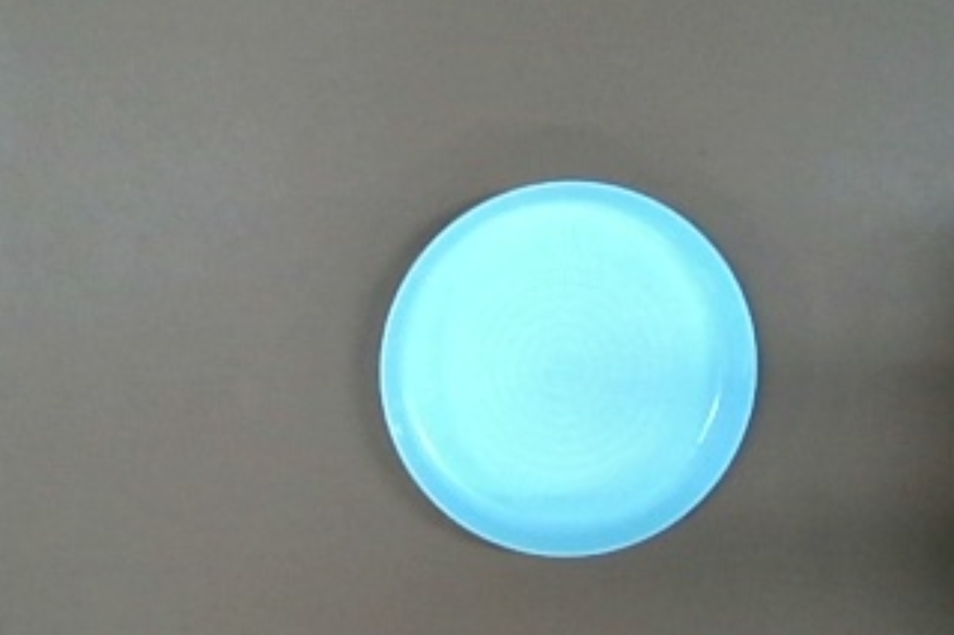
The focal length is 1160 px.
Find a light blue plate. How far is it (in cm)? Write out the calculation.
Location: (570, 359)
Edges: (383, 369), (755, 369)
Apparent size = 755 - 383 = 372 px
Actual size ~ 18.5 cm
Distance from the camera = focal length * actual size / apparent size = 1160 * 18.5 / 372 = 57.7 cm
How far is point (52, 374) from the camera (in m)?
0.59
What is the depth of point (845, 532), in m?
0.60
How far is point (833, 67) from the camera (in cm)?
57.4
